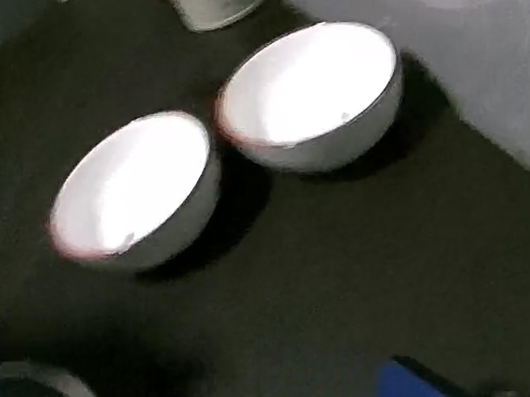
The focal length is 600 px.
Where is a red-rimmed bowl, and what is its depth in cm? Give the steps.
Pixel: (141, 196)
Edge pixels: (62, 255), (213, 141)
Size in pixels = sqrt((213 - 62)**2 + (255 - 141)**2) = 189 px
Physical size ~ 8.5 cm
Distance from the camera = focal length * physical size / size in pixels = 600 * 8.5 / 189 = 27.0 cm
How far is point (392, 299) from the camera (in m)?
0.210
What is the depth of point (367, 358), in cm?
20.0
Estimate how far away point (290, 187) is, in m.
0.273
